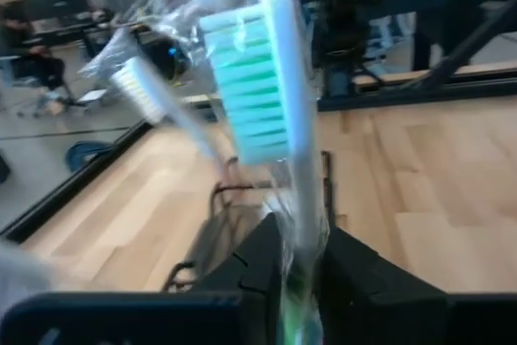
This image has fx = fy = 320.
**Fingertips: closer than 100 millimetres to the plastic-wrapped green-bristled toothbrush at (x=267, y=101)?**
yes

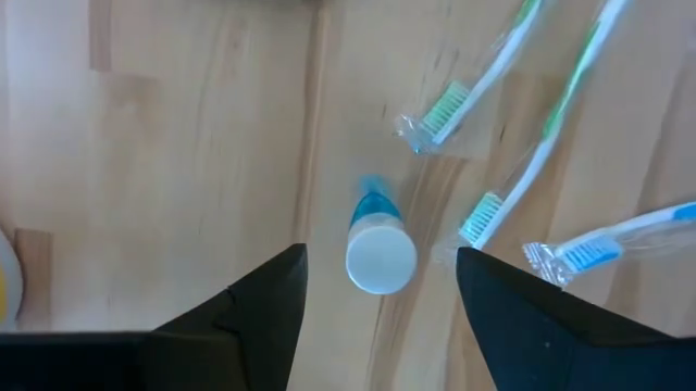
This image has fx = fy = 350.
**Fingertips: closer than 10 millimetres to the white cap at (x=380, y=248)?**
no

